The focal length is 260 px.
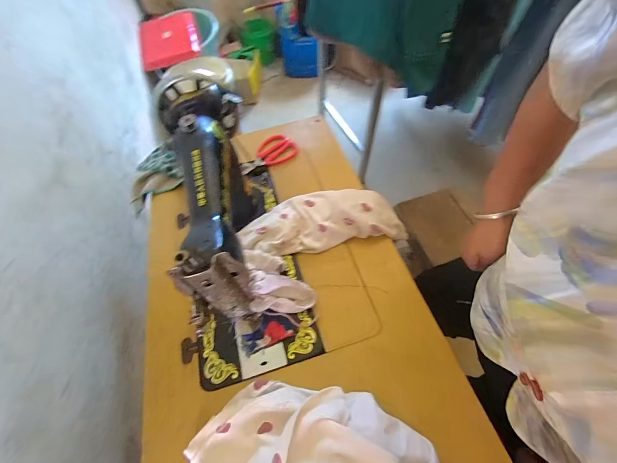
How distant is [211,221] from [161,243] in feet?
0.890

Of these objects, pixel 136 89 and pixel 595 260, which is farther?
pixel 136 89

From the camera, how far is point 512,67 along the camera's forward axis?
2.775ft

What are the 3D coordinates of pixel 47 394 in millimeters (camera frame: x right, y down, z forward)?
(-381, 237, 384)

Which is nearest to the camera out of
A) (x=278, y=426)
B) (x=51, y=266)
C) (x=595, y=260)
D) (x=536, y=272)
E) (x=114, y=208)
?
(x=595, y=260)

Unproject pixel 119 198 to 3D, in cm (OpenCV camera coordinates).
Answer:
(-53.1, -9.2, 74.1)

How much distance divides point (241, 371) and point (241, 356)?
20 millimetres

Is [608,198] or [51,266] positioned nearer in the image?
[608,198]

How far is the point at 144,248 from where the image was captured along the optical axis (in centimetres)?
75.4

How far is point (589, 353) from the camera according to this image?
0.489 ft

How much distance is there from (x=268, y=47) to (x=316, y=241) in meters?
2.295

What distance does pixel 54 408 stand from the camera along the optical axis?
385 millimetres

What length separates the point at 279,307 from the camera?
39.6 cm

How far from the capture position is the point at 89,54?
2.923 feet

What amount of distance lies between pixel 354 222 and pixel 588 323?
0.326 metres

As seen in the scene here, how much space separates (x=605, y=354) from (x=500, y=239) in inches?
9.01

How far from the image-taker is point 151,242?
505mm

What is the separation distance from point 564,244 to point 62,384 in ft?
2.095

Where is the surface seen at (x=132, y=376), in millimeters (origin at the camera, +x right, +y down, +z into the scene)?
(-358, 297, 538)

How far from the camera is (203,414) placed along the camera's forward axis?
360 millimetres

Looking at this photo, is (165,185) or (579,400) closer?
(579,400)

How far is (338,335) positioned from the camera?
38.7 centimetres

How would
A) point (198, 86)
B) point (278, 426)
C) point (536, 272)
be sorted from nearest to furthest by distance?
point (536, 272) → point (278, 426) → point (198, 86)
